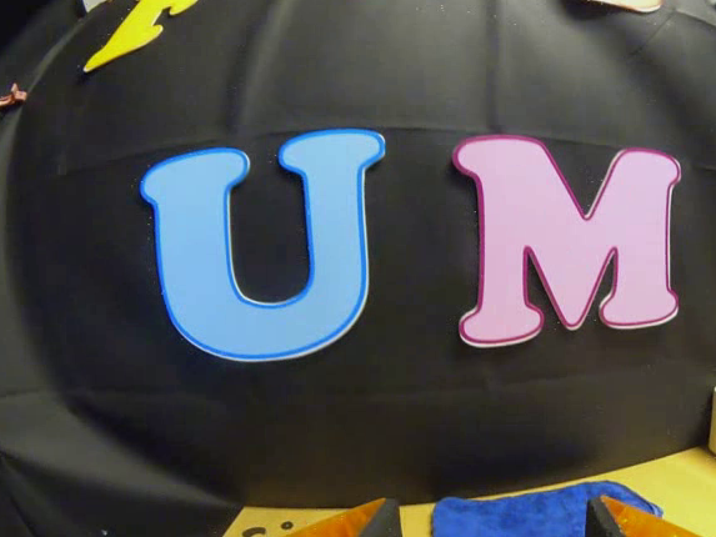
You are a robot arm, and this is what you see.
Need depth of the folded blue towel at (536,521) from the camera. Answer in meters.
0.46 m
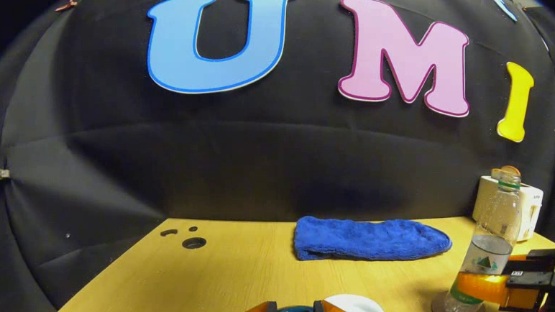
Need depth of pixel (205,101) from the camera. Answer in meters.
0.45 m
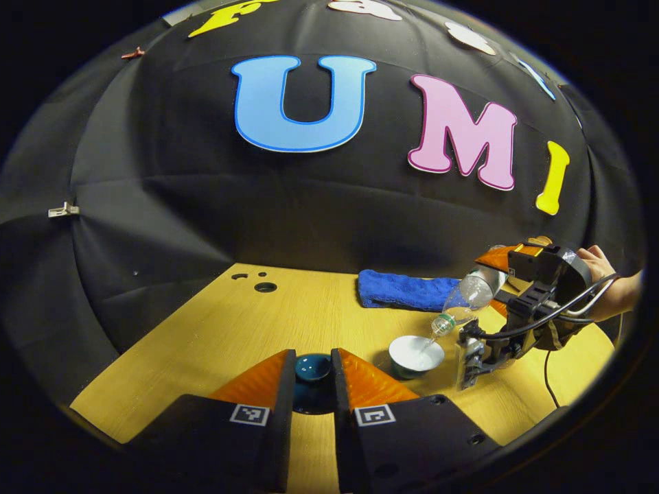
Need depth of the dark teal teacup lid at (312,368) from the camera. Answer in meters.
0.11 m
